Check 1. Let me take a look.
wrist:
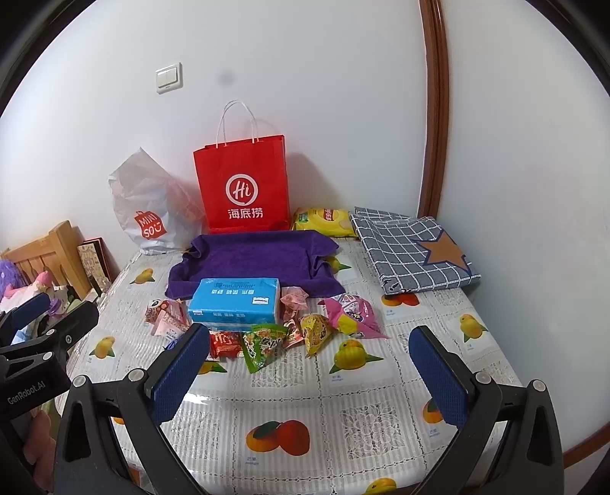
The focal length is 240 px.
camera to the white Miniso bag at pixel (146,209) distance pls 19.5 inches
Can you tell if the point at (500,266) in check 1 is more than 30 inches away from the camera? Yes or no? no
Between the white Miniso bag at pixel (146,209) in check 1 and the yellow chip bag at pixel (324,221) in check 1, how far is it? 19.2 inches
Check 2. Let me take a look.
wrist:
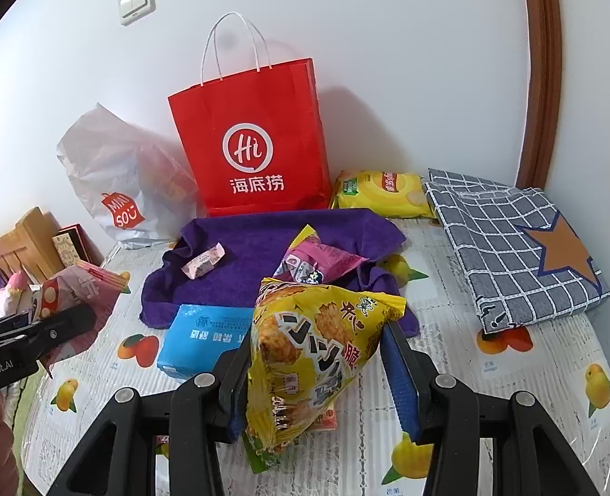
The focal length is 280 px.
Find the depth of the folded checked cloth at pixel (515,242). 13.7 inches
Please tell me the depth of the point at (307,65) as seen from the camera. 12.3 inches
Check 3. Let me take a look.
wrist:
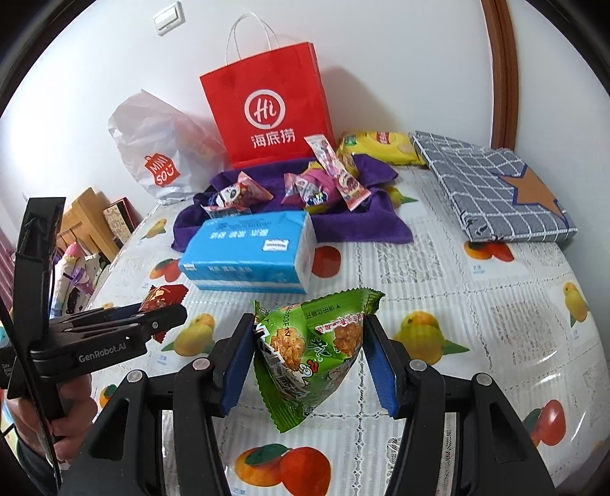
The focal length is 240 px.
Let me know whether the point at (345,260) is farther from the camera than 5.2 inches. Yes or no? yes
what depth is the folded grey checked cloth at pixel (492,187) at 12.0 inches
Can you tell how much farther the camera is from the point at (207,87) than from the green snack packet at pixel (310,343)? 9.9 inches
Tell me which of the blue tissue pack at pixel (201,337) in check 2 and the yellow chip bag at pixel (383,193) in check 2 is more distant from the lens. the yellow chip bag
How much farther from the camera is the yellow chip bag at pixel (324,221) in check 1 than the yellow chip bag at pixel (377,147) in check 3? 8.5 inches
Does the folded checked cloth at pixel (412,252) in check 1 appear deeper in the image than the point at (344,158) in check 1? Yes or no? no
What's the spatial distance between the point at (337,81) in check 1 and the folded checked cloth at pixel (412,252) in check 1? 20.1 inches
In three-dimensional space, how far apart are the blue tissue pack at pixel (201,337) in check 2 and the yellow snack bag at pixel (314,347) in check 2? 8.6 inches
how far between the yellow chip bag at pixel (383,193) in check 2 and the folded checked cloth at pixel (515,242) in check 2 9.5 inches
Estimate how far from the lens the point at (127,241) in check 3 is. 18.0 inches
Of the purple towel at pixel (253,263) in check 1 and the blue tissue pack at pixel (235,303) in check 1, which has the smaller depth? the blue tissue pack
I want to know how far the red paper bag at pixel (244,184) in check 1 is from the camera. 21.3 inches
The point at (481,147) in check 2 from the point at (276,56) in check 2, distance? 17.6 inches
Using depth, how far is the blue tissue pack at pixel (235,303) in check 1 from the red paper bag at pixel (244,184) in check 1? 12.2 inches
